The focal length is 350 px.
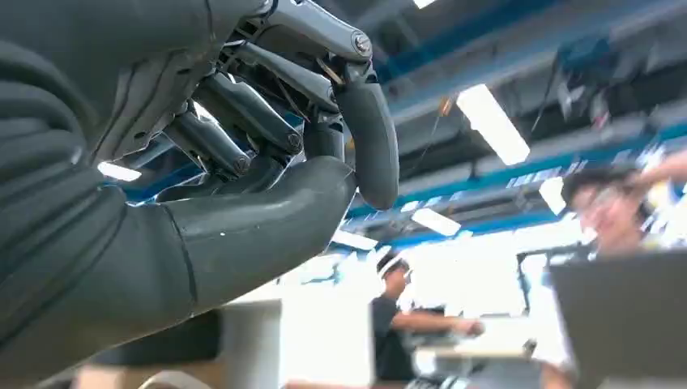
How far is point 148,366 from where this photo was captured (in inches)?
26.34

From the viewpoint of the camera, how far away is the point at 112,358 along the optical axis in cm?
65.2
